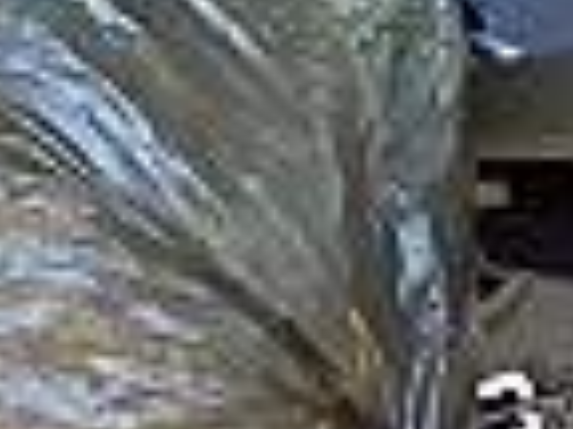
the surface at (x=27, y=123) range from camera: 0.123 m
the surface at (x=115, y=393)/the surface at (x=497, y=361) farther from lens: the surface at (x=497, y=361)
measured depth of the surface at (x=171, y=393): 0.116 m
